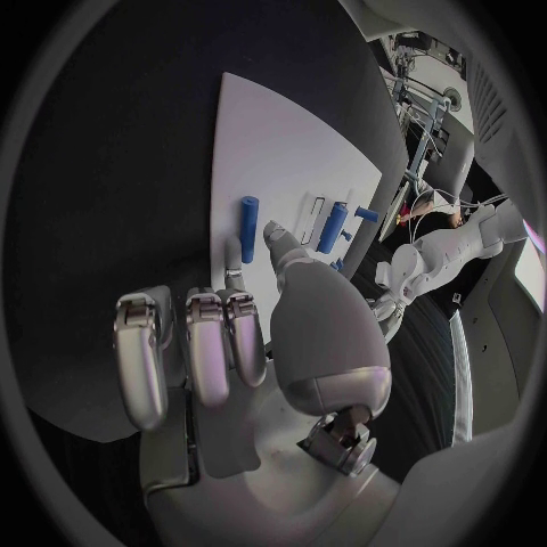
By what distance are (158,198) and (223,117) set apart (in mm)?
59

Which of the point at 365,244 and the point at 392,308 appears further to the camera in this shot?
the point at 365,244

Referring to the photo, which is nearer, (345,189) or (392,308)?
(345,189)

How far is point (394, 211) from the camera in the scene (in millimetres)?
1161

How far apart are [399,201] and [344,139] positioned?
1543mm

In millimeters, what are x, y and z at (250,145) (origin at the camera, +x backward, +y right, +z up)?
(-97, -14, 75)

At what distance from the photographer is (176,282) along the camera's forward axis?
0.393ft

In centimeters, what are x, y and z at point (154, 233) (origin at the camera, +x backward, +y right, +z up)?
(-8.8, -8.0, 2.2)

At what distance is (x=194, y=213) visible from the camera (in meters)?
0.101

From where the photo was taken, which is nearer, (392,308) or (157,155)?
(157,155)

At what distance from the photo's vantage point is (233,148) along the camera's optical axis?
0.091 meters

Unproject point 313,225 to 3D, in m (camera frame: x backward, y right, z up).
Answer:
(-0.207, 0.063, 0.054)

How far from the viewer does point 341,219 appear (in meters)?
0.185

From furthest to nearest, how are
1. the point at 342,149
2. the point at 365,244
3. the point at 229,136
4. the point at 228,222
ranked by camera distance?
the point at 365,244, the point at 342,149, the point at 228,222, the point at 229,136

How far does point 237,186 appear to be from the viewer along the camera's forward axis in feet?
0.359

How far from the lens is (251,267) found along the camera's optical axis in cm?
17.2

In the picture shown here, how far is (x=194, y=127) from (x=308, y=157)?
0.110 m

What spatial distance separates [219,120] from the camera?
2.93 inches

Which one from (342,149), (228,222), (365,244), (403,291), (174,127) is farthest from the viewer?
(365,244)

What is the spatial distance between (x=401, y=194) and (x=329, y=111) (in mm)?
1581

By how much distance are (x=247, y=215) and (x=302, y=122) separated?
86 mm

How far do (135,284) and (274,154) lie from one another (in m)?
0.142

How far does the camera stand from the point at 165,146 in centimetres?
6.5
